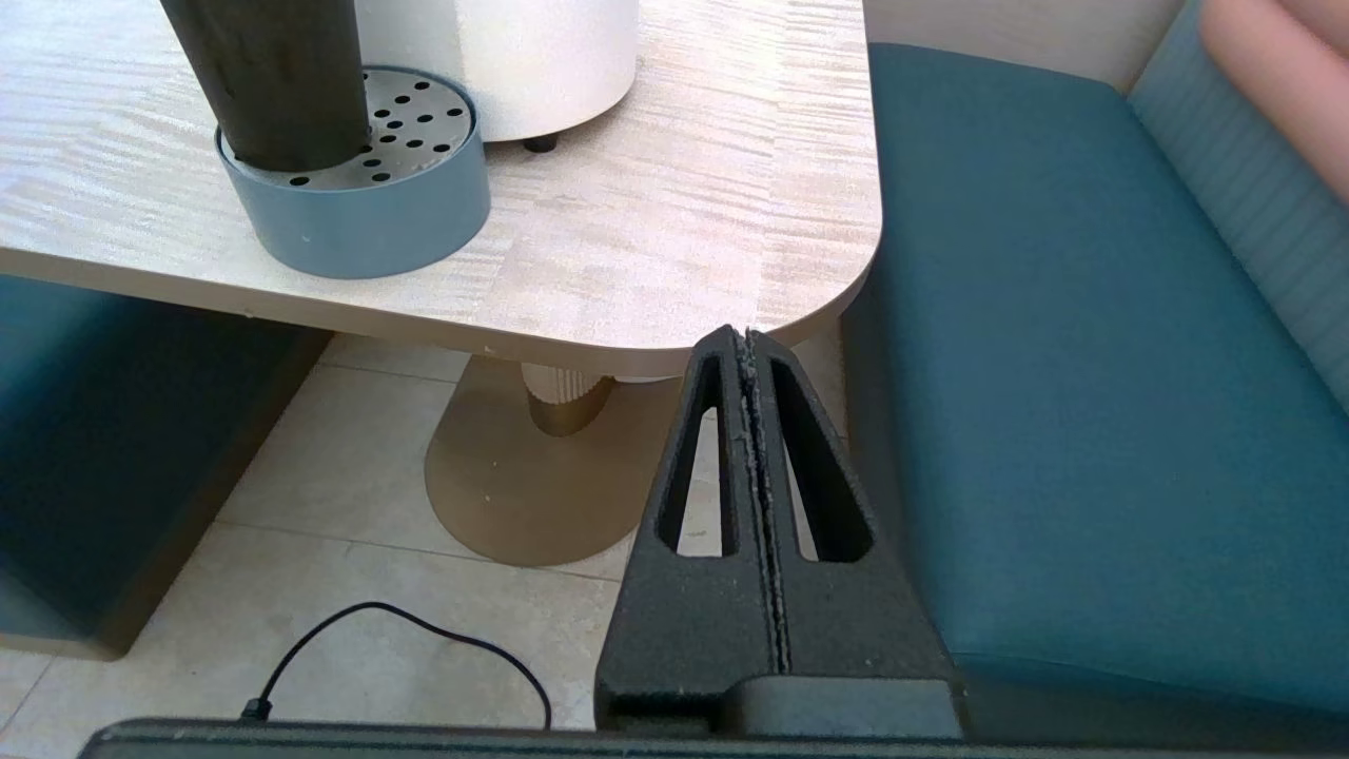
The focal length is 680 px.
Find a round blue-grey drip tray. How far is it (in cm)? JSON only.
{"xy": [367, 217], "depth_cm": 30.5}
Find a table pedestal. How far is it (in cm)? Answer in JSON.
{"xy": [535, 493], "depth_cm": 109.4}
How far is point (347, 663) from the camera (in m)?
0.911
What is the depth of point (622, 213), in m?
0.382
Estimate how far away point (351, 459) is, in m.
1.109
